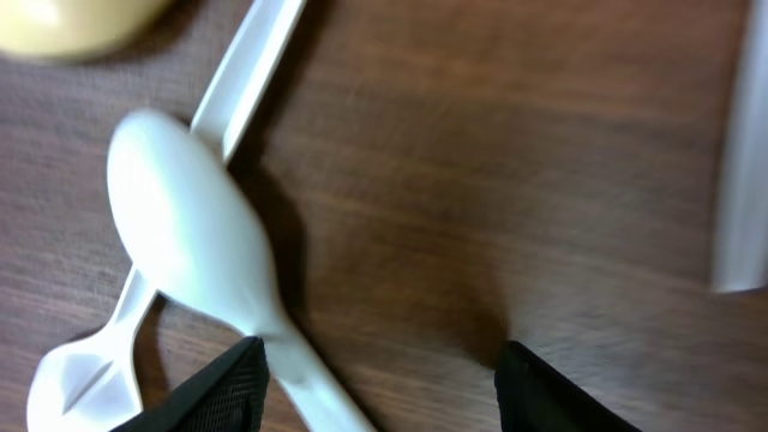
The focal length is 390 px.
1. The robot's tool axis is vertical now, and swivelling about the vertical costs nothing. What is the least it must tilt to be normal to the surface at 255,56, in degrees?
3
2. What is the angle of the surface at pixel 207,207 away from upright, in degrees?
70
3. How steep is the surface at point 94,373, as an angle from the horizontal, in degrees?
22
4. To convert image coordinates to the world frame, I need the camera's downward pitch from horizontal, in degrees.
74
